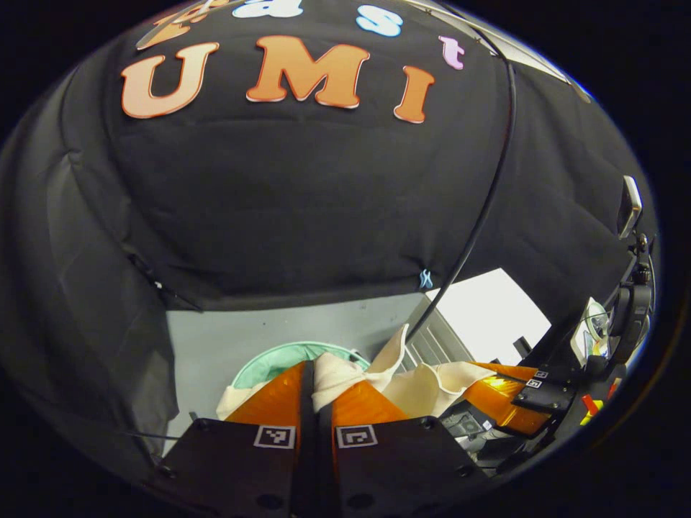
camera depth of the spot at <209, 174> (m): 0.56
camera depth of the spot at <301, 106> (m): 0.50
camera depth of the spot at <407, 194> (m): 0.80
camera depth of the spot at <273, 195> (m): 0.69
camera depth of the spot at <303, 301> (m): 1.13
